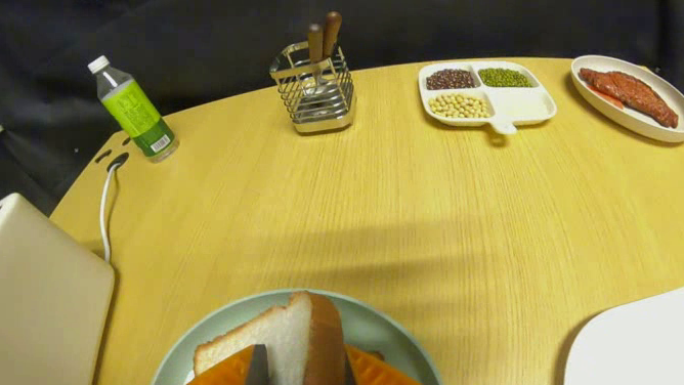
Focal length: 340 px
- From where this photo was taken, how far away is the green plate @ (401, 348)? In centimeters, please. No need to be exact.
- Approximately 18 centimeters.
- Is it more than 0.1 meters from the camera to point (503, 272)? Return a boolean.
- True
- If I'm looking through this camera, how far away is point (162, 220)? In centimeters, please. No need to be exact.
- Approximately 36 centimeters.
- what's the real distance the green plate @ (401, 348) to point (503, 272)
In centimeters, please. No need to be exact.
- Approximately 10 centimeters.
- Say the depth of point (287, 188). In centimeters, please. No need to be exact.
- Approximately 35 centimeters.
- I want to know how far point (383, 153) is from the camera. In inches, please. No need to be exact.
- Approximately 14 inches.
